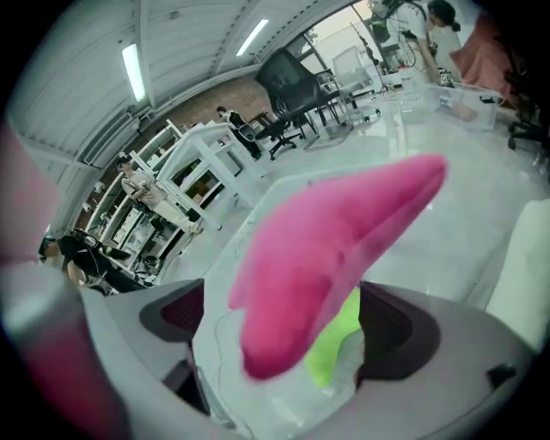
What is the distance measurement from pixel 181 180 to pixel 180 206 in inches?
25.51

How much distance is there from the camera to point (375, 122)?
1.00m

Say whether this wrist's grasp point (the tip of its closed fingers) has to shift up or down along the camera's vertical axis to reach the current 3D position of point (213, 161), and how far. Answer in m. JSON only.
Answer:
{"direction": "up", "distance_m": 0.517}

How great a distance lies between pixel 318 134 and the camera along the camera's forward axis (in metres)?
1.54

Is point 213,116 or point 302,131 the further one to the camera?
point 213,116

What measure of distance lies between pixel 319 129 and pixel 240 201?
171.7cm

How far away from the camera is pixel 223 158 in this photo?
2974 mm

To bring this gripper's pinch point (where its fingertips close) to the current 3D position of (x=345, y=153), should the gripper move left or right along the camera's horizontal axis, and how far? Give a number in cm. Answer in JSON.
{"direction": "right", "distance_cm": 54.2}

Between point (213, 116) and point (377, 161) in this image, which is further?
point (213, 116)

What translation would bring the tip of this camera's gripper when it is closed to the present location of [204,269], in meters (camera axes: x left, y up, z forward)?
(0.652, -0.352, 0.908)

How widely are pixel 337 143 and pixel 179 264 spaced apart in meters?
2.44

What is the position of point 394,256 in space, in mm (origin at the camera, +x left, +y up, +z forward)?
(-381, -111, 346)

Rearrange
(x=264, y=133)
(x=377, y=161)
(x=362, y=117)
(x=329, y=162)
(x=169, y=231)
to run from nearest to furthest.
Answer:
1. (x=377, y=161)
2. (x=329, y=162)
3. (x=362, y=117)
4. (x=264, y=133)
5. (x=169, y=231)

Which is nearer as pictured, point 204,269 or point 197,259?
point 204,269

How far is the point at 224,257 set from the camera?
15.06 inches

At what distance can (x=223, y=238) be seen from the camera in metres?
1.17

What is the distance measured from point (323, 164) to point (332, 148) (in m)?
0.31

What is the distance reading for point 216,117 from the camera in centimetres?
298.7

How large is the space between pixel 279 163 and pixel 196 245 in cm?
156.3

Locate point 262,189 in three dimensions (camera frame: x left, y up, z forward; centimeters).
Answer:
(19.3, 37.3, 140.0)

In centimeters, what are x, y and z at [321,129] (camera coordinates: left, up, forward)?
(-66.1, 148.9, 174.7)

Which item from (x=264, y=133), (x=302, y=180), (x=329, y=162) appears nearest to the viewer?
(x=302, y=180)

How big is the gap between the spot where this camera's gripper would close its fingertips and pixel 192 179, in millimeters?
1219

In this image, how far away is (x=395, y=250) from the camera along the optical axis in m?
0.35

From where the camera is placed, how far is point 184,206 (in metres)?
2.68

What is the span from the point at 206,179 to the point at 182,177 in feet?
2.05

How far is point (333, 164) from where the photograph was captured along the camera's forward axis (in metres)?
0.92
